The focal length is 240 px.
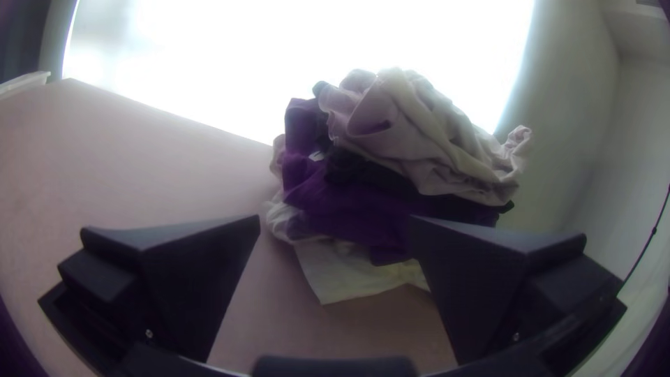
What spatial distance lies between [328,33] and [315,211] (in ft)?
1.749

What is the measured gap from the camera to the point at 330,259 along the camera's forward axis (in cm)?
24.9

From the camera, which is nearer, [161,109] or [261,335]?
[261,335]

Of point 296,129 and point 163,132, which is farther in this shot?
point 163,132

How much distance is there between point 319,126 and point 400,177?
0.425ft

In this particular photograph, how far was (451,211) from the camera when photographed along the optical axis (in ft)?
0.818

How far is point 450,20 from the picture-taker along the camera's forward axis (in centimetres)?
57.1

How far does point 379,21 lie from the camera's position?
0.575 m

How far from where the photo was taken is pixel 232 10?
1.776 ft

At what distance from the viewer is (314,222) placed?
0.221 metres

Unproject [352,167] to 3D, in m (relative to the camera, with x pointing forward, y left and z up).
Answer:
(0.228, -0.016, -0.007)

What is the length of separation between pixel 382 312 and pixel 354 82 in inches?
11.56

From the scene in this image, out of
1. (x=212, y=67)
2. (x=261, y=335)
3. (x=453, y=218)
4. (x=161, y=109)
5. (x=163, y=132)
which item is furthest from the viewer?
(x=212, y=67)

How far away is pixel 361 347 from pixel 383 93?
0.244 meters

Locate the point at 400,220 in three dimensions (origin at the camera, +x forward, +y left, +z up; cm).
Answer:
(24.1, -6.8, -6.3)

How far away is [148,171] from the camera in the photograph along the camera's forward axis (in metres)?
0.280

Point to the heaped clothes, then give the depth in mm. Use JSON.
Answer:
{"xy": [419, 139], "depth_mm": 229}

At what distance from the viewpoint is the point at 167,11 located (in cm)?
51.7
